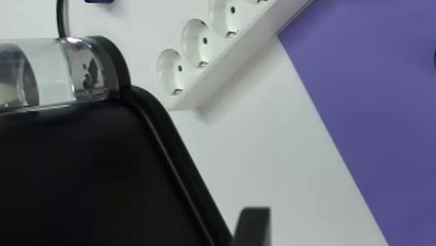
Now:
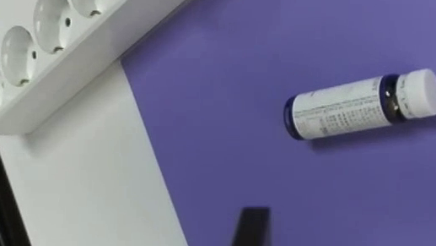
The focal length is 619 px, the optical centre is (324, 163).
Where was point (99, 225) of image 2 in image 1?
[272, 174]
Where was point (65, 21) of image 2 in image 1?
[230, 9]
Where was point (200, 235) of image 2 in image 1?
[364, 171]
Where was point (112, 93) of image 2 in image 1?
[272, 63]
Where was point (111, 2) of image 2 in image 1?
out of view
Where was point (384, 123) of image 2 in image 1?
out of view
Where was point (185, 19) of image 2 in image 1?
out of view
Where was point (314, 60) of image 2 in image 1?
out of view
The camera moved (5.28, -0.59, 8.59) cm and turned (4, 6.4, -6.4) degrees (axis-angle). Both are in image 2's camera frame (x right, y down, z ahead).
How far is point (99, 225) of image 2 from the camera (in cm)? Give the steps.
Same point in image 1: (272, 174)
Lens distortion: small
With the camera's turn undone = (272, 174) rotated by (-4, -6.4, 6.4) degrees = (198, 208)
Shift in x = 198 - 99 = 99 px
Pixels from centre = 198 - 324 = -126 px
Depth = (focal length · move right - pixels from centre · move ahead) / shift = (619 · 5.28 - (-126) · 8.59) / 99 = (3268.32 - (-1082.34)) / 99 = 4350.66 / 99 = 43.9 cm
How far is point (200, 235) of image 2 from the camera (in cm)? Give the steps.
Same point in image 1: (364, 171)
Lens distortion: small
With the camera's turn undone = (364, 171) rotated by (-4, -6.4, 6.4) degrees = (291, 215)
Shift in x = 291 - 200 = 91 px
Pixels from centre = 291 - 324 = -33 px
Depth = (focal length · move right - pixels from centre · move ahead) / shift = (619 · 5.28 - (-33) · 8.59) / 91 = (3268.32 - (-283.47)) / 91 = 3551.79 / 91 = 39.0 cm
